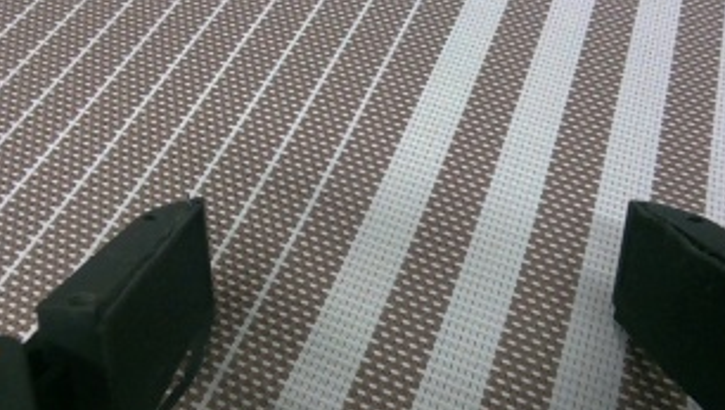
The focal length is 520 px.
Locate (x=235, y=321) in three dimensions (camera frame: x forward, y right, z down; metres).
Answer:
(0.101, -0.025, 0.023)

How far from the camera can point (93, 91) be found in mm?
130

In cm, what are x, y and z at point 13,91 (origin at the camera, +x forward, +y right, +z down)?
(13.1, -8.9, -2.9)

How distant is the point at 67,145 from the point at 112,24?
40 mm

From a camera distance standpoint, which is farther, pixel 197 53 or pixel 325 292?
pixel 197 53

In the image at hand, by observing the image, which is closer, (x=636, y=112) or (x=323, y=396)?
(x=323, y=396)

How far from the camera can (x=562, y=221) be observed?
0.362ft

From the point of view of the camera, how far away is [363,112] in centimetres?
12.5

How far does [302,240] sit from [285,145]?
0.082 ft

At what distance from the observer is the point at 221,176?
0.384 ft

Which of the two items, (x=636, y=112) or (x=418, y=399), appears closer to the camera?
(x=418, y=399)

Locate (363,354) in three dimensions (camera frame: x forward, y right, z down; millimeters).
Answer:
(98, 0, 28)

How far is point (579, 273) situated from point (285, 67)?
8.5cm

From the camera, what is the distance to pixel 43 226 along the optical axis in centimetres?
11.2

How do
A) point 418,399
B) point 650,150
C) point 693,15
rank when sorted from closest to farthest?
point 418,399 → point 650,150 → point 693,15

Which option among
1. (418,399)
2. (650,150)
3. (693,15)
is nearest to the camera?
(418,399)

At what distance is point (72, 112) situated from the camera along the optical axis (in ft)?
0.415

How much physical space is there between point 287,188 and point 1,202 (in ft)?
0.211

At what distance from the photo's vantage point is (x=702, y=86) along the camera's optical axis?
12.7 cm

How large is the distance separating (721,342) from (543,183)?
2.18 inches

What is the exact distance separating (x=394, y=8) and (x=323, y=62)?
1.09 inches

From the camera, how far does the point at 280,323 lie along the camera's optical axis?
3.98 inches

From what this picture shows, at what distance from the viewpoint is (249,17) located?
0.141 m
